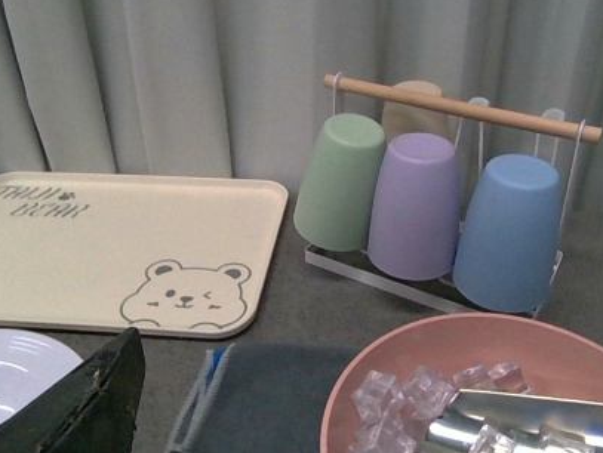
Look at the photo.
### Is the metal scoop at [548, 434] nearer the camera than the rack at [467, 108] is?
Yes

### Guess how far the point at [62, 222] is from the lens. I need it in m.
About 0.673 metres from the camera.

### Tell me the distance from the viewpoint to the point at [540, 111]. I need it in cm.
Roughly 64.4 centimetres.

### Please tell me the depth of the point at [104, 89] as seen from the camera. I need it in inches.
I'd estimate 27.5 inches.

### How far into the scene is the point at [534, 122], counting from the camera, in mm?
I'd estimate 472 millimetres.

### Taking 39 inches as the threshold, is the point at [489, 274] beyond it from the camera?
No

